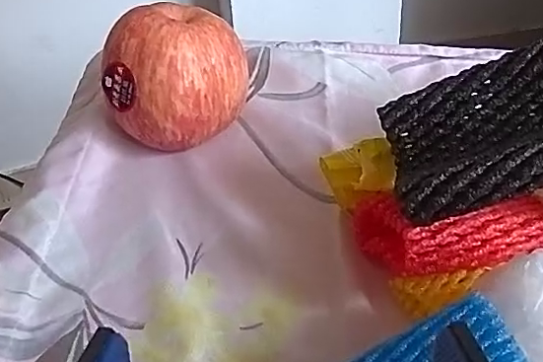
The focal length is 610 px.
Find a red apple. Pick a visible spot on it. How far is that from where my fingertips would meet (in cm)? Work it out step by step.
Where the fingertips would meet: at (285, 343), depth ≈ 13.1 cm
Red apple: at (171, 58), depth ≈ 29.8 cm
Forward = object depth - fingertip depth = 29.8 - 13.1 = 16.7 cm
Right of the fingertips ≈ -5.7 cm
Down from the fingertips ≈ -9.8 cm
Total distance = √(forward² + right² + down²) = √(16.7² + (-5.7)² + (-9.8)²) = 20.2 cm
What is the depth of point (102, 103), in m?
0.36
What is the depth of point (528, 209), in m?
0.24
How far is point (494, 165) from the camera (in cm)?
20.9
